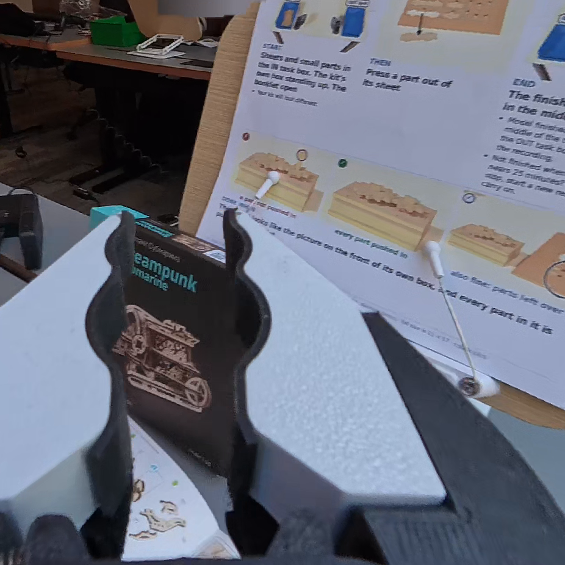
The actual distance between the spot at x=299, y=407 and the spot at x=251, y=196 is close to 34.1 centimeters.
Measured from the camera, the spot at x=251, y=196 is 40.5 centimeters away.
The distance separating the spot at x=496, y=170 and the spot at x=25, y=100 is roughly 435.5 centimeters.
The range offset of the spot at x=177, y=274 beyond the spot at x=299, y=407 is 30.0 centimeters.
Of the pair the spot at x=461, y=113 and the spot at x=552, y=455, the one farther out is the spot at x=552, y=455.
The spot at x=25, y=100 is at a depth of 371.9 centimeters.
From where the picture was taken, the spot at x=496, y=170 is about 32.8 centimeters away.
